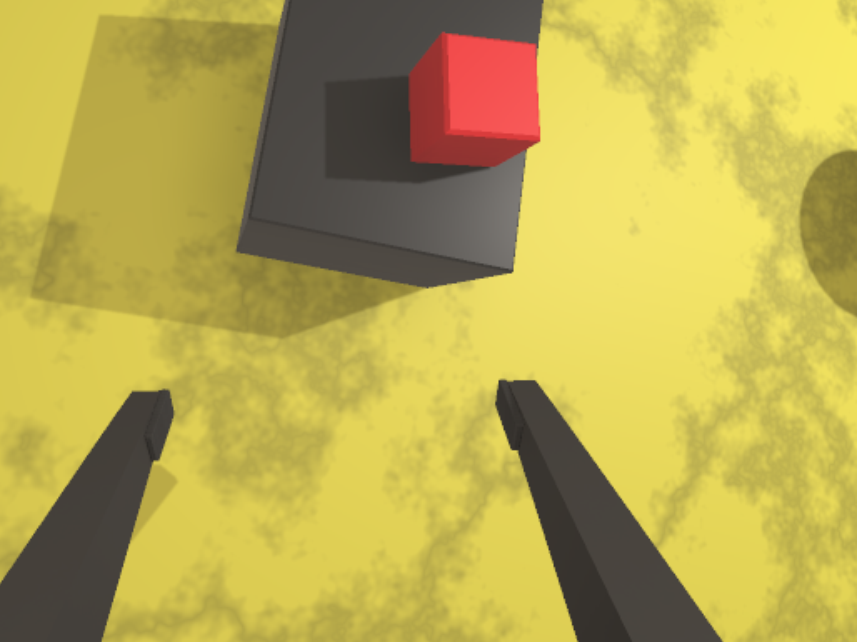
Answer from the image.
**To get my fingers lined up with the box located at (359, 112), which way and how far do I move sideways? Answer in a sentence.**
The off-center distance of the box located at (359, 112) from the gripper centerline is 0.8 cm right.

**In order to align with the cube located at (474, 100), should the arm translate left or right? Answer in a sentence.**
To grasp the cube located at (474, 100), the jaws have to slide right.

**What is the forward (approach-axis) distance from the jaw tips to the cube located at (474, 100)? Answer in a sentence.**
The axial distance from the jaws to the cube located at (474, 100) is 4.1 cm.

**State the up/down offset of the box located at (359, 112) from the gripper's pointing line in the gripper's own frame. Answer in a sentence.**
In the eye-in-hand camera, the up/down gap between the gripper's aim and the box located at (359, 112) is 5.7 cm up.

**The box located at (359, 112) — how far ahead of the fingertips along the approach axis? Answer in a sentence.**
Counting only the direction the gripper points, the box located at (359, 112) is ahead of the jaw tips by 6.3 cm.

